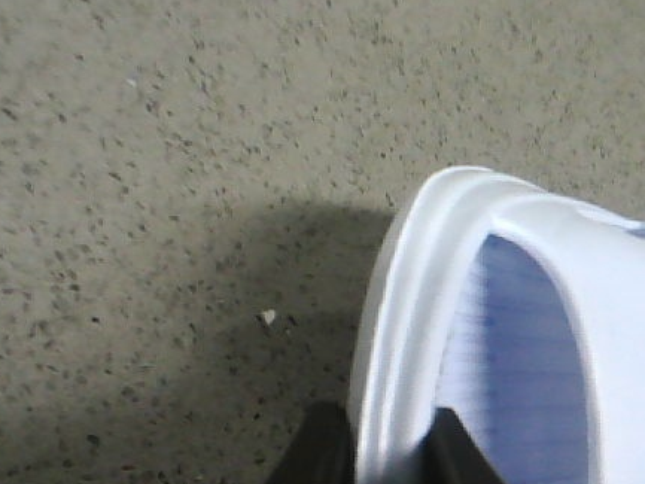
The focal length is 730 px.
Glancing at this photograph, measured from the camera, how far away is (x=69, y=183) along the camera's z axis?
190mm

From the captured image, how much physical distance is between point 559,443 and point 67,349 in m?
0.111

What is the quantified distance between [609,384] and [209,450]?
99 millimetres

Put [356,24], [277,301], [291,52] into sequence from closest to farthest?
1. [277,301]
2. [291,52]
3. [356,24]

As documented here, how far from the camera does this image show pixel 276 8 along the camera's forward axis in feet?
0.812

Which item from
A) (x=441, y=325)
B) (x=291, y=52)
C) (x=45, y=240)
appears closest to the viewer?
(x=441, y=325)

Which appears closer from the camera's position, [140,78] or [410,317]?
[410,317]

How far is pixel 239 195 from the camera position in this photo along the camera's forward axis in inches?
8.43

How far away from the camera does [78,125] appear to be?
197 millimetres

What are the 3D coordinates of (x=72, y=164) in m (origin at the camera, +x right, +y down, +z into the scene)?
(-0.063, -0.019, 0.192)

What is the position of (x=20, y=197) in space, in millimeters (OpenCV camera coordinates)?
(-71, -11, 183)

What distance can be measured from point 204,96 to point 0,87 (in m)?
0.054

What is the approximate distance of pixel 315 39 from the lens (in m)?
0.252

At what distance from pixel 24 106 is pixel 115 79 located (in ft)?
0.085

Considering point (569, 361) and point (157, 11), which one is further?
point (157, 11)

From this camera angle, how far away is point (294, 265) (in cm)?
21.5

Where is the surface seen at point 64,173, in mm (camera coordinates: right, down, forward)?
(-64, -17, 190)

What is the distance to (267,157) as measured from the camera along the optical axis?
0.735 feet

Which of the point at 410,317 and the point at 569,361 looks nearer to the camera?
the point at 410,317

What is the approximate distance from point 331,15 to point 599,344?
16.9cm

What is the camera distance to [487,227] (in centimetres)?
12.5

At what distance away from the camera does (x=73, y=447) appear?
169 millimetres

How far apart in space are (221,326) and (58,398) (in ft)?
0.141
